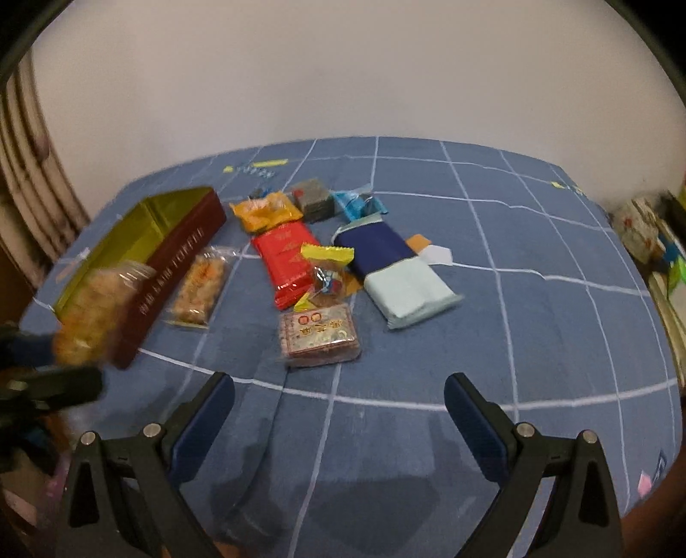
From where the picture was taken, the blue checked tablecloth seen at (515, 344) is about 0.165 meters away.
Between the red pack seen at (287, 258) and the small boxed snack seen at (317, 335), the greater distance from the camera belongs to the red pack.
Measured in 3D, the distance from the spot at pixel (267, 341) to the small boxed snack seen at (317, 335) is 0.049 meters.
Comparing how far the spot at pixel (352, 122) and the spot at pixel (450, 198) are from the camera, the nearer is the spot at pixel (450, 198).
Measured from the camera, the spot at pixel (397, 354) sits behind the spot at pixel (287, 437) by 0.030 meters.
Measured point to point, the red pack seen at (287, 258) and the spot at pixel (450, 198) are 0.215 meters apart.
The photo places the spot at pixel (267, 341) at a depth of 0.193 meters.
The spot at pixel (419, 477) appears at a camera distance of 0.122 meters.
